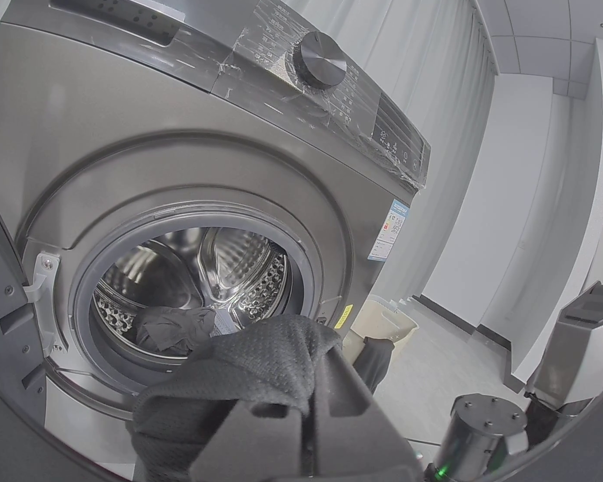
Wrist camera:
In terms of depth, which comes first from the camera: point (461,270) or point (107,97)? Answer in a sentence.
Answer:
Of the two, point (461,270) and point (107,97), the one nearest the camera is point (107,97).
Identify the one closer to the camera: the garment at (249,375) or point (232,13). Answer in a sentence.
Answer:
Checking the garment at (249,375) against point (232,13), the one with less depth is the garment at (249,375).
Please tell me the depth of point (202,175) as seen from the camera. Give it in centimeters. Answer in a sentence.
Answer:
The depth of point (202,175) is 19.3 centimeters.
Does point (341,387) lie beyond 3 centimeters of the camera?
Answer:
yes
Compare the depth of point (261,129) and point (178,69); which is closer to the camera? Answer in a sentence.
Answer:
Between point (261,129) and point (178,69), the lens is nearest to point (178,69).
